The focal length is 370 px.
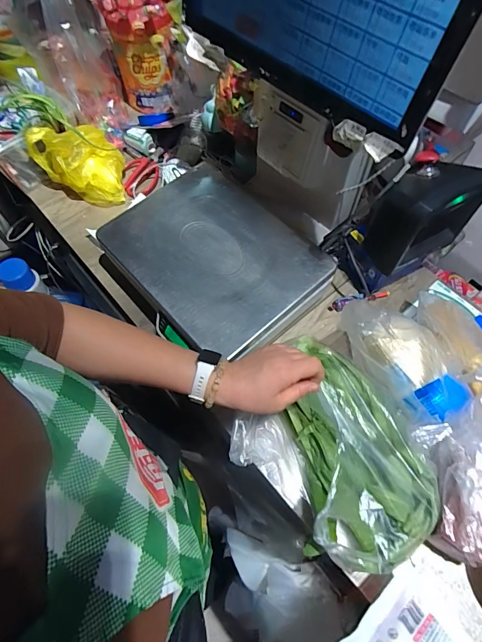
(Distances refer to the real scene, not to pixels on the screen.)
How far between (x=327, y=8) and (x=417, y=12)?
0.347 ft

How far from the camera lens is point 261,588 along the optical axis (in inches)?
26.65

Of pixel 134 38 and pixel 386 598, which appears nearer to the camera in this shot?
pixel 386 598

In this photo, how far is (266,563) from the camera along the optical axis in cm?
67.2

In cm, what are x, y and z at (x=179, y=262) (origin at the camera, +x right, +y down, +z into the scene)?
(-10.2, -9.7, 60.4)

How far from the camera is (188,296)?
574 mm

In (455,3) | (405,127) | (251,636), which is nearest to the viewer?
(455,3)

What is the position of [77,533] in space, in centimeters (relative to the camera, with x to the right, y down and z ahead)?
(-10.0, 13.0, 22.5)

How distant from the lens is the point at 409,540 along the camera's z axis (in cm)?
42.8

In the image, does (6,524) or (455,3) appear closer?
(6,524)

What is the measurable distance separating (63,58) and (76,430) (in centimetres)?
79.4

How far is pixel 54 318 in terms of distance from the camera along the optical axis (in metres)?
0.409

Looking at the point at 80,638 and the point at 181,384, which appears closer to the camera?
the point at 80,638

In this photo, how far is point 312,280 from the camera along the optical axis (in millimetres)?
573

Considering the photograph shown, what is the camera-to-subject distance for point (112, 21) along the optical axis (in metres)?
0.765

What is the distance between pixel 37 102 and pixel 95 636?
2.681ft

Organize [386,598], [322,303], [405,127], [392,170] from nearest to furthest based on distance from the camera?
1. [405,127]
2. [386,598]
3. [392,170]
4. [322,303]

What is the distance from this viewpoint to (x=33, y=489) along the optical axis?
21.6 centimetres

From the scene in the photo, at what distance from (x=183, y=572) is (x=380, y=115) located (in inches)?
18.75

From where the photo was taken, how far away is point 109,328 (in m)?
0.438

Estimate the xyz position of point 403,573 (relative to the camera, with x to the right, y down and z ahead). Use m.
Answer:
(0.197, 0.306, 0.446)

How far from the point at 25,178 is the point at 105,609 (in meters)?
0.841

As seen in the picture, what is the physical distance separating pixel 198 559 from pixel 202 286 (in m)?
0.372
